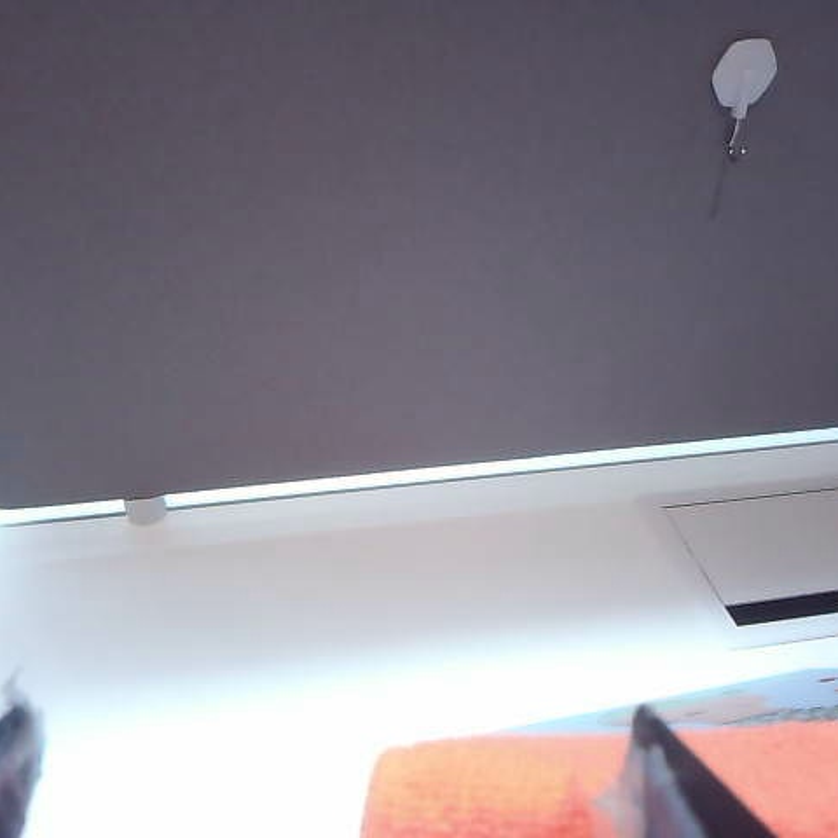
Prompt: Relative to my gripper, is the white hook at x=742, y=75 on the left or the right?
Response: Right.

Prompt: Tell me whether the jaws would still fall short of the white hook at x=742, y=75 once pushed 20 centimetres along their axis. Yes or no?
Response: Yes.

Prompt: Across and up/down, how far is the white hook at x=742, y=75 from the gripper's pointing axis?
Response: Right: 16.4 centimetres; up: 4.0 centimetres.

